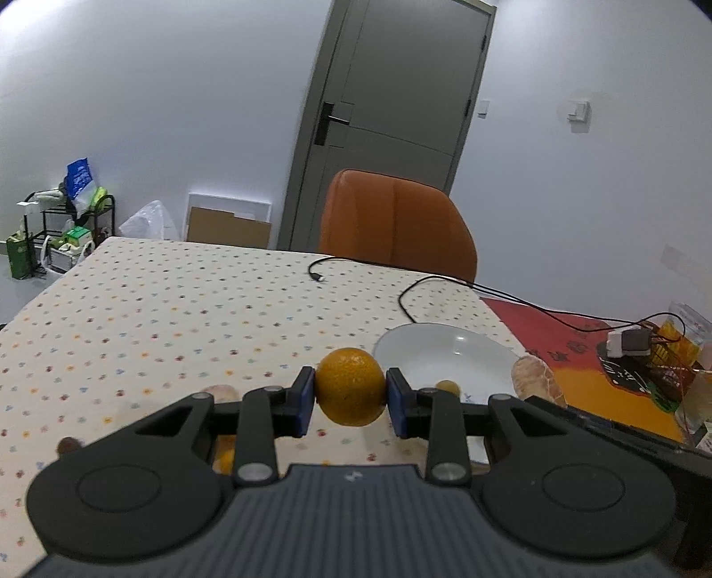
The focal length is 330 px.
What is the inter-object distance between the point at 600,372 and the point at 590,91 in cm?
98.4

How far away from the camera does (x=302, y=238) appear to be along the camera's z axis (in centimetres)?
175.3

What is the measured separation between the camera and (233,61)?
1.245 metres

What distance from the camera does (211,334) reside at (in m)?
0.326

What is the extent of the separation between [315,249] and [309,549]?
70.40 inches

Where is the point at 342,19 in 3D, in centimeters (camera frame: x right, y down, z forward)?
(-5.4, -139.1, 122.6)

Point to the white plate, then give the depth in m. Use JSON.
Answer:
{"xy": [463, 355], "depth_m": 0.369}

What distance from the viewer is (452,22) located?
128.6cm

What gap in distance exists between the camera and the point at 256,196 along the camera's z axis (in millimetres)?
1611

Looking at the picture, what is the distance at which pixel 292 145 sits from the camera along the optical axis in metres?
1.523

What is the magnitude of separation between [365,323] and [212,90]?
5.073 ft

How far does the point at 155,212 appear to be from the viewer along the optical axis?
4.427 feet

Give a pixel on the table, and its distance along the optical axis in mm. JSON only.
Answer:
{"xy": [178, 311], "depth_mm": 343}

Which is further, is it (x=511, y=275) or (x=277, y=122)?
(x=277, y=122)

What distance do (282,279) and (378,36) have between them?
1558 millimetres

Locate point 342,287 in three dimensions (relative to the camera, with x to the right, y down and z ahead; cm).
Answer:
(-1.6, -1.5, 49.7)

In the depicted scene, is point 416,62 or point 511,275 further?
point 416,62

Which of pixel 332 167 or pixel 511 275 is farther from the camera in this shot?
pixel 332 167

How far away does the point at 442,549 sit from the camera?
3.9 cm
